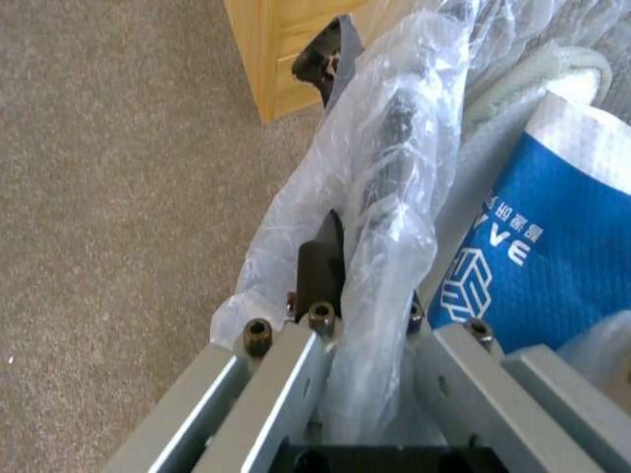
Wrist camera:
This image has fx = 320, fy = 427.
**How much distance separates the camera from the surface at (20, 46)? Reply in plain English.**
15.5 inches from the camera.

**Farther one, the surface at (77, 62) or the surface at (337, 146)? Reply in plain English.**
The surface at (77, 62) is further.

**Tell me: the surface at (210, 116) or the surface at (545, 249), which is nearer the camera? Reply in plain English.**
The surface at (545, 249) is the nearer one.

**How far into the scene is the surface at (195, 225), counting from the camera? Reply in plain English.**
15.2 inches, roughly.

